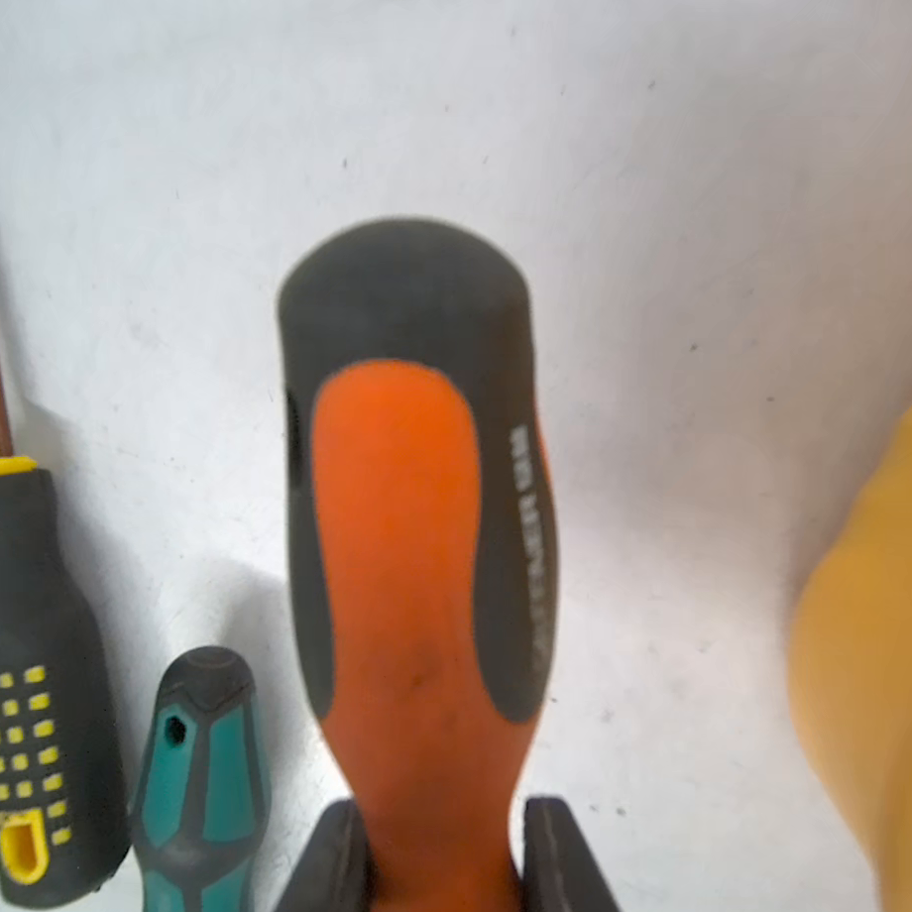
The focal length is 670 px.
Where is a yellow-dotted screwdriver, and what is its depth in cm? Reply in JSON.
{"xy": [40, 707], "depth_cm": 14.3}
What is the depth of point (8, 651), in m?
0.143
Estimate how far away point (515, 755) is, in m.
0.074
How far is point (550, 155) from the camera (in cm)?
14.5
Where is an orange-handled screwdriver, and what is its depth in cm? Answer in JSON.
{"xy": [423, 541], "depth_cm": 6.3}
